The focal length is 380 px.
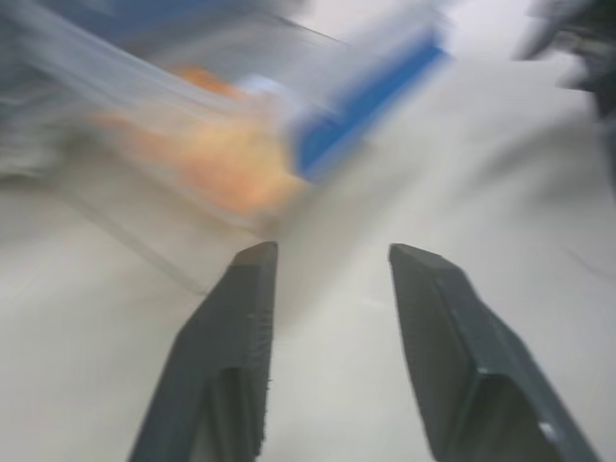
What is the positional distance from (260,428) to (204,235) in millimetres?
144

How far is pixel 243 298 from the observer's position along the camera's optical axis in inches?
2.81

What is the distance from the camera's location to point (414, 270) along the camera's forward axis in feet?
0.275

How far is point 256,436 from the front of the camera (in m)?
0.070

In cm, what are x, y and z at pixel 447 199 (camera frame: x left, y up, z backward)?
(-8.6, 2.0, -23.5)

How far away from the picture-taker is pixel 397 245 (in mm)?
99

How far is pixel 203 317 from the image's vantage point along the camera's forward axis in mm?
69

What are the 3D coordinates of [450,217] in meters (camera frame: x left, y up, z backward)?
(-0.085, 0.009, -0.227)

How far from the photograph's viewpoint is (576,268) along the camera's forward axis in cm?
21.0

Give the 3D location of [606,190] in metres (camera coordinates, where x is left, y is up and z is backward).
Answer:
(-0.201, 0.028, -0.251)

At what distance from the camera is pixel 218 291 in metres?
0.073

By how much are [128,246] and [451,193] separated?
192mm

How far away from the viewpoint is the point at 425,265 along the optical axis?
0.260ft

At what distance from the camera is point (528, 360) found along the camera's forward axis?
61 millimetres
